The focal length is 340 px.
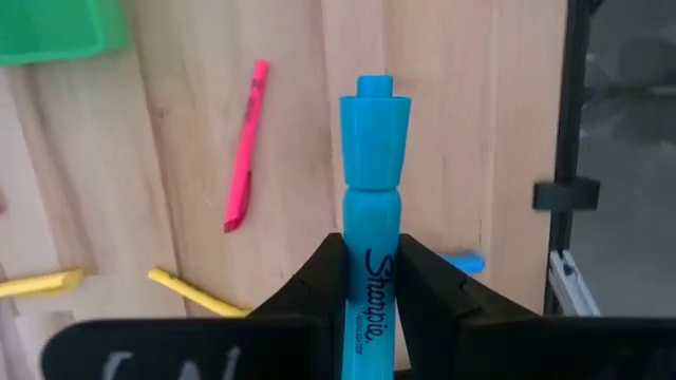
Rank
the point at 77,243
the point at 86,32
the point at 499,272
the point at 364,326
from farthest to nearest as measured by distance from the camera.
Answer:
the point at 499,272
the point at 77,243
the point at 86,32
the point at 364,326

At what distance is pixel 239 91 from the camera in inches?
10.48

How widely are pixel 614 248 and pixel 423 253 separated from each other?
34.5cm

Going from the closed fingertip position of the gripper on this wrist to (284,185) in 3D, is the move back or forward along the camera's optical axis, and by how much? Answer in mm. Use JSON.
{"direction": "forward", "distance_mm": 176}

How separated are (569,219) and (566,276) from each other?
0.175ft

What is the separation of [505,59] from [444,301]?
27.9 cm

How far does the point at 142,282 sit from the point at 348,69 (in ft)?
0.815

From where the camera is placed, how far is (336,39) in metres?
0.266

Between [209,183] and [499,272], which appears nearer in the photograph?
[209,183]

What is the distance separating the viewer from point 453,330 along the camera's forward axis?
0.198ft

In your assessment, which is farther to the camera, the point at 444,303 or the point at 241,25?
the point at 241,25

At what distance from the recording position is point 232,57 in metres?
0.260

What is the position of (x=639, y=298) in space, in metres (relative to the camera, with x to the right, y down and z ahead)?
(0.303, 0.107, 0.344)

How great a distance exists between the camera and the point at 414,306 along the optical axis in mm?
80

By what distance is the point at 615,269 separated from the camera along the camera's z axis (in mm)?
333

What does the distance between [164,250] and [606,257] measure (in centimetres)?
41.0

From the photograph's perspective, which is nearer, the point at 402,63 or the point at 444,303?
the point at 444,303

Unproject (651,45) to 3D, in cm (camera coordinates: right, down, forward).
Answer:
(27.0, -12.8, 29.5)

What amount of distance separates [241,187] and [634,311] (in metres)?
0.404

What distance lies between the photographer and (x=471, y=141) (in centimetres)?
29.4

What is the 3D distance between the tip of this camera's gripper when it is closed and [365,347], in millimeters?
28

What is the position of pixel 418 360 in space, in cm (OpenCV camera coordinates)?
(1.8, 3.9, 8.0)

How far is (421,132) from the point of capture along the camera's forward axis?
0.943 feet

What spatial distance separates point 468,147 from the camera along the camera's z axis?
11.59 inches

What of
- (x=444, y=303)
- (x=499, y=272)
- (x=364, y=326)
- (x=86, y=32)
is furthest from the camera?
(x=499, y=272)

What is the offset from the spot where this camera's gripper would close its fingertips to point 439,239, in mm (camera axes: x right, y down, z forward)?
(80, 23, 200)

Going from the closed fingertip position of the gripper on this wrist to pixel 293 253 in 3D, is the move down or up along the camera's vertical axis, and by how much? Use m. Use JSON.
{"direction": "down", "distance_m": 0.034}
